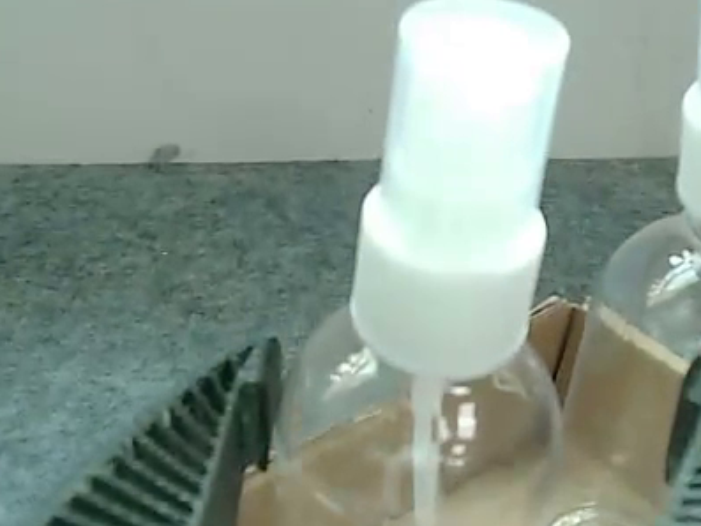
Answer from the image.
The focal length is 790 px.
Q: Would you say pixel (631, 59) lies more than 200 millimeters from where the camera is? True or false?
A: true
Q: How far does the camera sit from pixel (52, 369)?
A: approximately 235 millimeters
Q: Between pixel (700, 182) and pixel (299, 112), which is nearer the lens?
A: pixel (700, 182)
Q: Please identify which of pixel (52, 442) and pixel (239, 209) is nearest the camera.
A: pixel (52, 442)
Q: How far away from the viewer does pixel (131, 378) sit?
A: approximately 234 millimeters
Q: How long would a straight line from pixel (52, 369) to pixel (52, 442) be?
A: approximately 27 millimeters
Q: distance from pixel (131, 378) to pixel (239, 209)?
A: approximately 92 millimeters
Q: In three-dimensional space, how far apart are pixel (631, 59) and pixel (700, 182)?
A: approximately 225 millimeters
